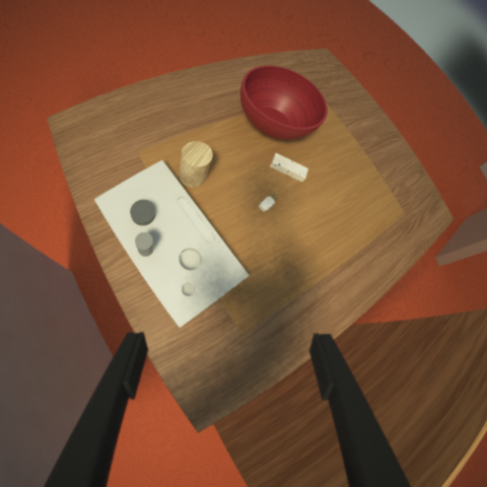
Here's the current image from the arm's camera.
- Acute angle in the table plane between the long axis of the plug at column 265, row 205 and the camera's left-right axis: 46°
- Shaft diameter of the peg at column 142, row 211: 1.4in
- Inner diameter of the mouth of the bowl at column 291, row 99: 5.7in
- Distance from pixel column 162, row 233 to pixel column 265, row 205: 6.3in
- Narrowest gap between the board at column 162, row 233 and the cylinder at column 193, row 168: 0.4in
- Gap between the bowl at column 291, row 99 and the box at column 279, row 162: 1.0in
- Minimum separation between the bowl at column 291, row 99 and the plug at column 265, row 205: 3.6in
